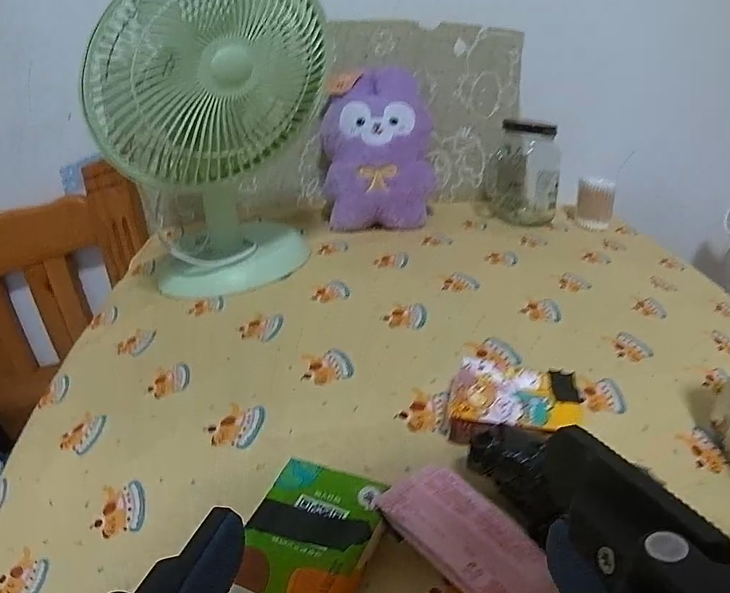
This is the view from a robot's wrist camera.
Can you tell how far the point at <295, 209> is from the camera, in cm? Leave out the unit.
63
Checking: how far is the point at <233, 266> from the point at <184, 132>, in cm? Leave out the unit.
16
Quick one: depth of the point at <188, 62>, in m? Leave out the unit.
0.29
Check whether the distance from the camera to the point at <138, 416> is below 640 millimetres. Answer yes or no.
Yes.
